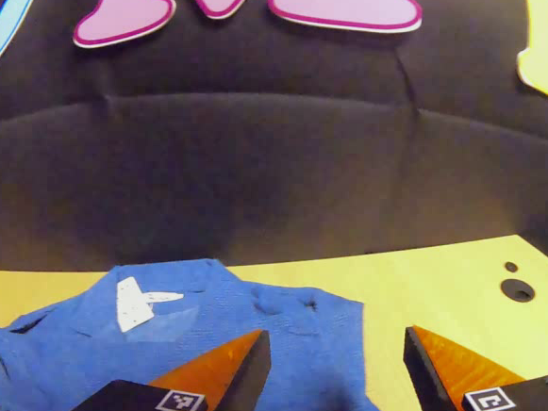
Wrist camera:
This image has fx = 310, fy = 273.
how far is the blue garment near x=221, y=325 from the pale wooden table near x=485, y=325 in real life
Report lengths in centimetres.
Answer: Estimated: 27.7 cm.
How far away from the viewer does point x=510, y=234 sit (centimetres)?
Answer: Its depth is about 42.7 cm.
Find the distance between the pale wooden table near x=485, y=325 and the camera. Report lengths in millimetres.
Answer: It's 240 mm away.
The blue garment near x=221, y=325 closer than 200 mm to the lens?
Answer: no
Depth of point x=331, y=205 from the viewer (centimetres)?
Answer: Looks like 36.5 cm.
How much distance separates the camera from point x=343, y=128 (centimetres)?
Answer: Its depth is about 32.0 cm.
